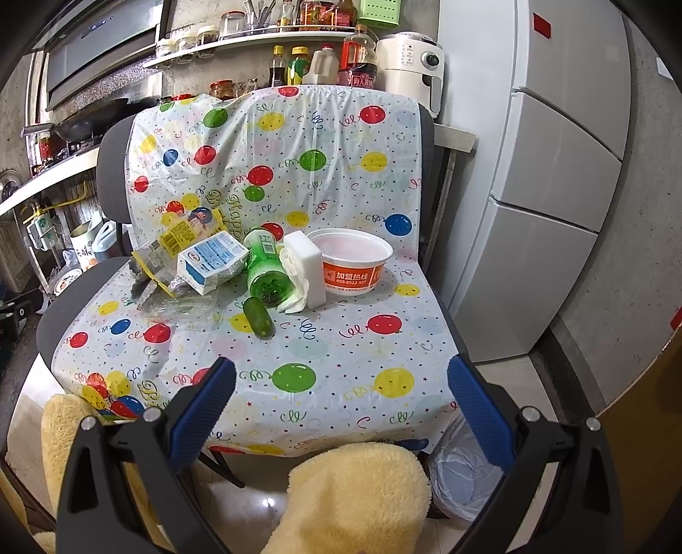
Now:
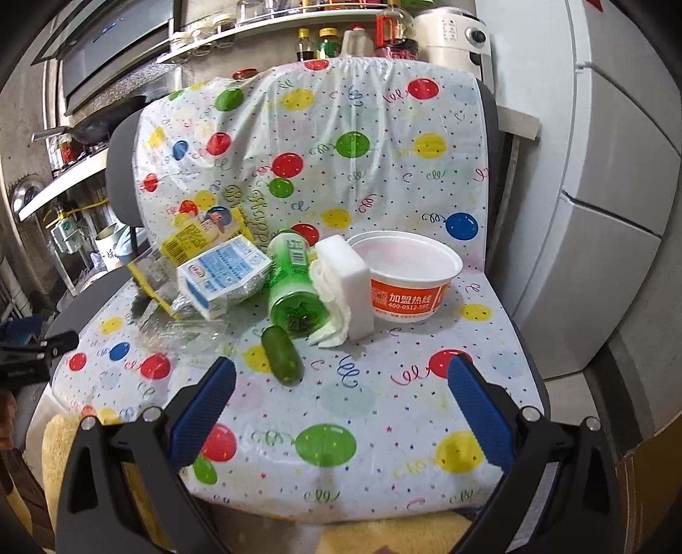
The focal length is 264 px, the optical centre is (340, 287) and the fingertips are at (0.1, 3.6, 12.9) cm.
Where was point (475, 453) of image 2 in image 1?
[405, 384]
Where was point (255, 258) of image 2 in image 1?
[236, 248]
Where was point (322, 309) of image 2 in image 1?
[288, 283]
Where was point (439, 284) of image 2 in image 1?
[373, 265]
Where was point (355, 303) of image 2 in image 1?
[312, 277]
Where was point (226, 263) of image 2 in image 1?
[215, 251]
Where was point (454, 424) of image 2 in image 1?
[388, 363]
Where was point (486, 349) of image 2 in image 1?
[413, 315]
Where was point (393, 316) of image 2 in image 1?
[340, 290]
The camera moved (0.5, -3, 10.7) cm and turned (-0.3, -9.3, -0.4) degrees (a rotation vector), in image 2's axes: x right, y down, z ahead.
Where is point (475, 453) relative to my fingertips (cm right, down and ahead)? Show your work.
In image 1: (405, 384)
Lens distortion: too large to triangulate
Depth ≈ 17.8 cm
Right of the camera ≈ 12.1 cm
Down from the camera ≈ 14.9 cm
From the fingertips = (right, down, depth) − fingertips = (12.1, 14.9, 17.8) − (0.1, 3.6, 12.9) = (12.0, 11.3, 4.9) cm
Would closing now pinch that exact spot? no
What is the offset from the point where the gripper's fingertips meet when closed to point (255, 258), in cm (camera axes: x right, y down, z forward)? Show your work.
In image 1: (236, 248)
Lens distortion: too large to triangulate
Depth ≈ 32.1 cm
Right of the camera ≈ -10.8 cm
Down from the camera ≈ -3.6 cm
From the fingertips = (right, down, depth) − fingertips = (-10.8, -3.6, 32.1) − (0.1, 3.6, 12.9) = (-10.9, -7.2, 19.2) cm
Would closing now pinch that exact spot? no
